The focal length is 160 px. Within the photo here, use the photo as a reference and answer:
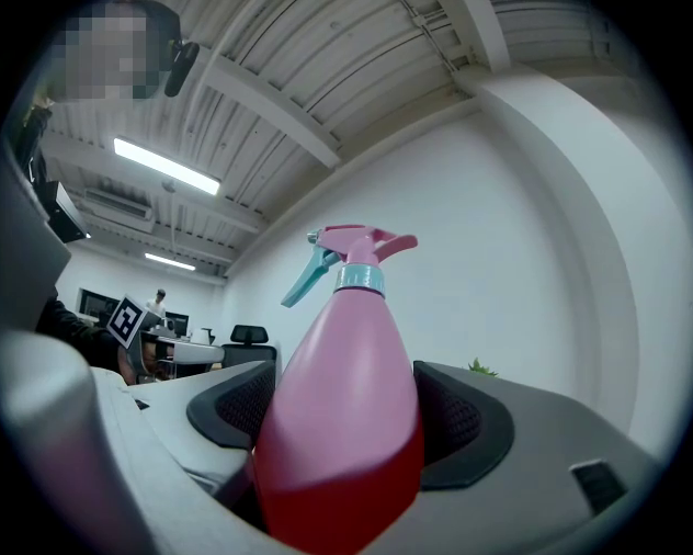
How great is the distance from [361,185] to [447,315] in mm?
1725

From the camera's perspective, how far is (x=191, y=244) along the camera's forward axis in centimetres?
397.5

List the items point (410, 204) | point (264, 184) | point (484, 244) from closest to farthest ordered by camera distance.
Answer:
1. point (484, 244)
2. point (410, 204)
3. point (264, 184)

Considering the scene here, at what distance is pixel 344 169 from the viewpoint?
204.8 centimetres

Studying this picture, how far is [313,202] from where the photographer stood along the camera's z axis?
2559mm

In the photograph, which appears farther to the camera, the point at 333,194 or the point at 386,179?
the point at 333,194

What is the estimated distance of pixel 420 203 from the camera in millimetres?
1365

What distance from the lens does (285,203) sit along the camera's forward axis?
2975mm

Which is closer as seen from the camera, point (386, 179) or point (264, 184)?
point (386, 179)

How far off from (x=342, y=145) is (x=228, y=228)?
145.94 inches

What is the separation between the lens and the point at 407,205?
1.447 m

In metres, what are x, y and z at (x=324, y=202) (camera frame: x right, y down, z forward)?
(-0.327, -1.113, 2.336)

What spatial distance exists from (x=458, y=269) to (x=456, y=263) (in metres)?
0.044

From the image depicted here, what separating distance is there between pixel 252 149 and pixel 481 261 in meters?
3.313

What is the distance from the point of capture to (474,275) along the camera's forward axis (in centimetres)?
97.9

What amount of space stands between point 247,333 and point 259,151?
277.0 centimetres

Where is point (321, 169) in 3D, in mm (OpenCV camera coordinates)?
(-381, -1728, 2387)

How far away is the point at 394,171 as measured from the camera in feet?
5.394

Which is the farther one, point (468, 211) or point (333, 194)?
point (333, 194)

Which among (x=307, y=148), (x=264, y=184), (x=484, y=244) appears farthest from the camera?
(x=264, y=184)

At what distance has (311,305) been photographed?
6.257 feet

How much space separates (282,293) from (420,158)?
2.478 meters

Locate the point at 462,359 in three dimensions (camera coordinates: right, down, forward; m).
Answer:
(0.740, 0.514, 0.880)
